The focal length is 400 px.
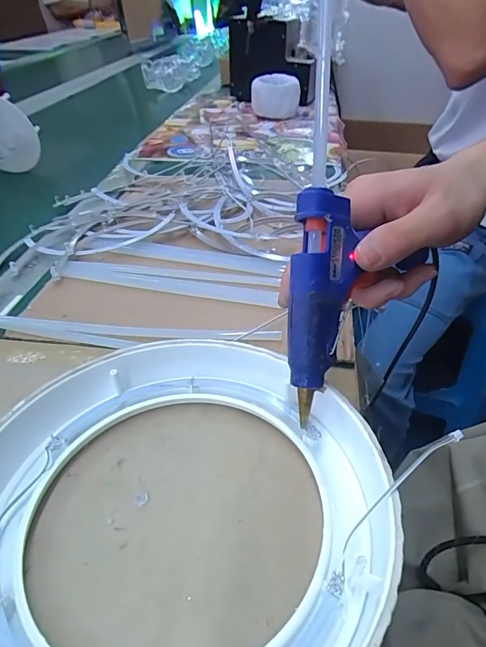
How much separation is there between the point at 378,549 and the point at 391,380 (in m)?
0.53

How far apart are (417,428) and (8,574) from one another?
1.03 meters

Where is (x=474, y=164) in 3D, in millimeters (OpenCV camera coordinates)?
(147, -99, 260)

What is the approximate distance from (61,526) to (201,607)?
0.291 feet

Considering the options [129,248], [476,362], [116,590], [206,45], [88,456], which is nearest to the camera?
[116,590]

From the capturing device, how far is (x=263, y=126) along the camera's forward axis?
82.7 cm

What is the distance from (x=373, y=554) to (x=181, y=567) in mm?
96

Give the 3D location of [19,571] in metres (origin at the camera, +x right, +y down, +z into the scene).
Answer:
(-0.108, 0.121, 0.191)

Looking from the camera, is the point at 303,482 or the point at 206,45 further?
the point at 206,45

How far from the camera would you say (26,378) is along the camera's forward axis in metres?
0.30

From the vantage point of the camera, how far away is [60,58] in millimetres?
1763

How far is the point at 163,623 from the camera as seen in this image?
174 mm

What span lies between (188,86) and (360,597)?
1282mm

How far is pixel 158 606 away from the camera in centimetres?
18.0

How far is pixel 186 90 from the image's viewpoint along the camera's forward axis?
118.6cm

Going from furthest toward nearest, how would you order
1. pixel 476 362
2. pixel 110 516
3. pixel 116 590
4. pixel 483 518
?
pixel 476 362, pixel 483 518, pixel 110 516, pixel 116 590

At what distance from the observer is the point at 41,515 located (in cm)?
21.8

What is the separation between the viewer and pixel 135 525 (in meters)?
0.21

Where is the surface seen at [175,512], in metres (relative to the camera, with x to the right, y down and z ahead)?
(-0.037, 0.106, 0.216)

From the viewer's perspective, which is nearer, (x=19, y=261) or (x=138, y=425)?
(x=138, y=425)

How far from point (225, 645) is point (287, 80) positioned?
3.065ft

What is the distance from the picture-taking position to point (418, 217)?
0.743 ft

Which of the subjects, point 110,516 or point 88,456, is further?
point 88,456
